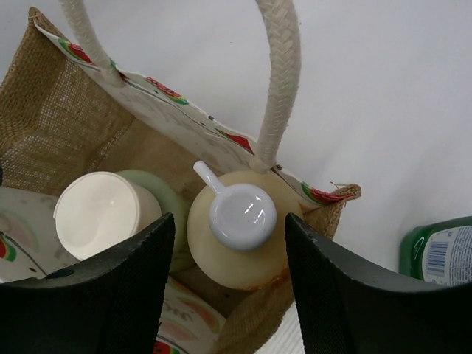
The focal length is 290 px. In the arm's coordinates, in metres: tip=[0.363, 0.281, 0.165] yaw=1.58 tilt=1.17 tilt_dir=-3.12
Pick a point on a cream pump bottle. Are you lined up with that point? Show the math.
Cream pump bottle: pixel (234, 246)
Where the gripper would land, going straight down: (228, 218)
Gap right in the image ≈ 0.003 m
Gap up in the image ≈ -0.015 m
Image right, in the arm's axes = (cos(yaw), sin(yaw)) = (cos(1.58), sin(1.58)) = (-0.009, 1.000)
Image up, in the arm's axes = (-sin(yaw), cos(yaw)) = (-1.000, -0.009)
Move = gap right · image right + gap up · image up = 0.003 · (-0.009, 1.000) + (-0.015) · (-1.000, -0.009) = (0.015, 0.003) m
Goal = tip + move = (0.363, 0.281) + (0.015, 0.003) = (0.378, 0.284) m
Distance to move = √(0.015² + 0.003²) = 0.015 m
Lined up (within 0.02 m)? 0.015 < 0.02, so yes
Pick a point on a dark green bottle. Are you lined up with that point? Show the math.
Dark green bottle: pixel (439, 254)
Where the gripper would land, going straight down: (228, 218)
Gap right in the image ≈ 0.164 m
Gap up in the image ≈ -0.016 m
Image right, in the arm's axes = (cos(yaw), sin(yaw)) = (cos(1.58), sin(1.58)) = (-0.009, 1.000)
Image up, in the arm's axes = (-sin(yaw), cos(yaw)) = (-1.000, -0.009)
Move = gap right · image right + gap up · image up = 0.164 · (-0.009, 1.000) + (-0.016) · (-1.000, -0.009) = (0.015, 0.164) m
Goal = tip + move = (0.363, 0.281) + (0.015, 0.164) = (0.378, 0.445) m
Distance to move = √(0.015² + 0.164²) = 0.165 m
Lined up (within 0.02 m)? 0.165 ≥ 0.02, so no
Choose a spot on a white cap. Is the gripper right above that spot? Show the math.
White cap: pixel (99, 214)
Where the gripper would land, going straight down: (228, 218)
Gap right in the image ≈ -0.064 m
Gap up in the image ≈ 0.001 m
Image right, in the arm's axes = (cos(yaw), sin(yaw)) = (cos(1.58), sin(1.58)) = (-0.009, 1.000)
Image up, in the arm's axes = (-sin(yaw), cos(yaw)) = (-1.000, -0.009)
Move = gap right · image right + gap up · image up = -0.064 · (-0.009, 1.000) + 0.001 · (-1.000, -0.009) = (0.000, -0.064) m
Goal = tip + move = (0.363, 0.281) + (0.000, -0.064) = (0.363, 0.217) m
Distance to move = √(0.000² + (-0.064)²) = 0.064 m
Lined up (within 0.02 m)? 0.064 ≥ 0.02, so no
